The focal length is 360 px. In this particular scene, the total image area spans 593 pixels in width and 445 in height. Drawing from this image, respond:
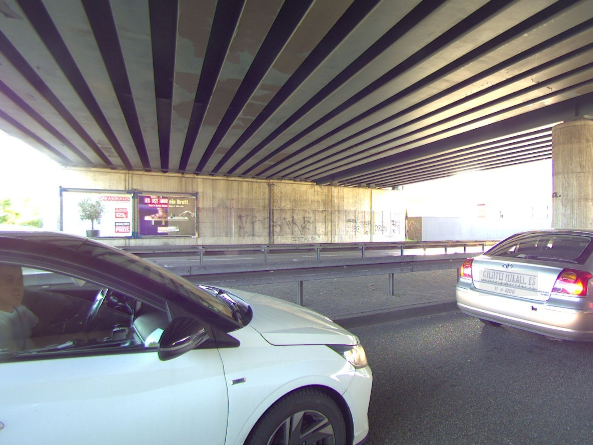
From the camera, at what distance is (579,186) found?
11672 mm

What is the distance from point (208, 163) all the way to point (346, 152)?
9.07 metres

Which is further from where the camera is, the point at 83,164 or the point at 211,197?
the point at 211,197

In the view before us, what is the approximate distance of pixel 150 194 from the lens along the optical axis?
78.0 ft

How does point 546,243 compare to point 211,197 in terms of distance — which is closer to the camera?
point 546,243

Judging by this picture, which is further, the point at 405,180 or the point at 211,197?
the point at 405,180

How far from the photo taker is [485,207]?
6677 cm

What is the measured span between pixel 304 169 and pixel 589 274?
79.7 ft

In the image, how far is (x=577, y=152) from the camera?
38.4 feet

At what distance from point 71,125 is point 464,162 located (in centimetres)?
2102

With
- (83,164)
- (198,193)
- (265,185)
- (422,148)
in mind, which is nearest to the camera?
(422,148)

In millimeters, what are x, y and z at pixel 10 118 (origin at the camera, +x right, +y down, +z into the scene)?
(-11299, -3965, 15038)

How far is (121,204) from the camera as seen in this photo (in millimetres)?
23032

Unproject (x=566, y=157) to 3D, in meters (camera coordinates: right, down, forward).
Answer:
(9.05, -2.09, 11.83)

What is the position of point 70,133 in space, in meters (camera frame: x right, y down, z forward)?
(-9.38, -3.57, 15.70)

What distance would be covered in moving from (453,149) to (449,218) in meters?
20.6

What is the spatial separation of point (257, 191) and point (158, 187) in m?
6.87

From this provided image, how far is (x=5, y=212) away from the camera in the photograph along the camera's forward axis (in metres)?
44.7

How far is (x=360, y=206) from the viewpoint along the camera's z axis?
31.7 m

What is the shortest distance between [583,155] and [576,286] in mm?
10617

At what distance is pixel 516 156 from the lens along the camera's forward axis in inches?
825

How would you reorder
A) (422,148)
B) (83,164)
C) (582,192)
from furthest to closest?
(83,164), (422,148), (582,192)

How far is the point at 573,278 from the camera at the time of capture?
3817 millimetres
